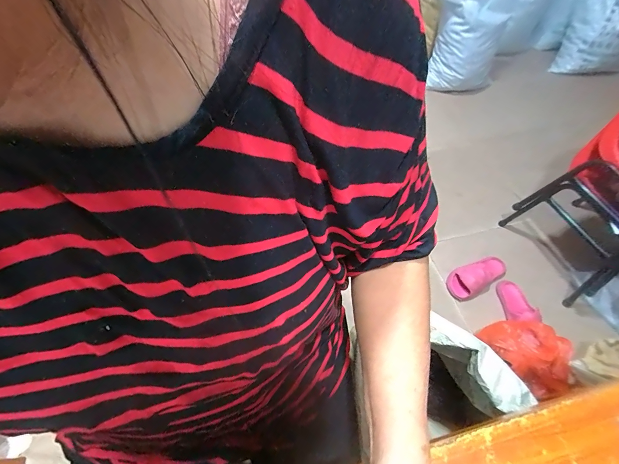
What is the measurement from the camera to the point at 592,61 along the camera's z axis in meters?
1.954

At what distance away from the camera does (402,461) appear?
0.707 feet

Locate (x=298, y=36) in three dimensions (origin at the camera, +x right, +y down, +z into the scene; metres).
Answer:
(-0.005, -0.082, 0.124)

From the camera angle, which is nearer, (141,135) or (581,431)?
(141,135)

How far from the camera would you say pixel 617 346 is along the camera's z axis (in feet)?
2.589

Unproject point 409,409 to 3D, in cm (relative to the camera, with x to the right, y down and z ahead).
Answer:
(7.8, 13.9, 23.2)

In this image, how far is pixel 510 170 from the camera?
1.311 metres

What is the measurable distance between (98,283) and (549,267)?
1353mm

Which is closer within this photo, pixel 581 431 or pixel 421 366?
pixel 421 366

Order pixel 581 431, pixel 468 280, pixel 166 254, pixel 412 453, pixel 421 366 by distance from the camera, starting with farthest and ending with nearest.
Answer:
1. pixel 468 280
2. pixel 581 431
3. pixel 421 366
4. pixel 412 453
5. pixel 166 254

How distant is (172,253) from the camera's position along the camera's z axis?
0.161 m

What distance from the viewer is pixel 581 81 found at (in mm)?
1920

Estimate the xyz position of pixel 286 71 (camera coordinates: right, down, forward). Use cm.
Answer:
(-1.0, -7.0, 12.9)

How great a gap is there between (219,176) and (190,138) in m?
0.022

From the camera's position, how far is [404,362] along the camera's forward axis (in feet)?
0.823

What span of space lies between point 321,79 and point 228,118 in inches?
1.80

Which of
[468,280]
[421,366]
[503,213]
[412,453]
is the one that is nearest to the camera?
[412,453]

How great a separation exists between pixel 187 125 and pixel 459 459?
0.363 m

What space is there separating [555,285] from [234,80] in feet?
4.333

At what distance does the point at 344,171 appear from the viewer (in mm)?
177

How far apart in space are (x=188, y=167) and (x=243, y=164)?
25mm

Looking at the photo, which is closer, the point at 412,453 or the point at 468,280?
the point at 412,453

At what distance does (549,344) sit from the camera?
31.16 inches
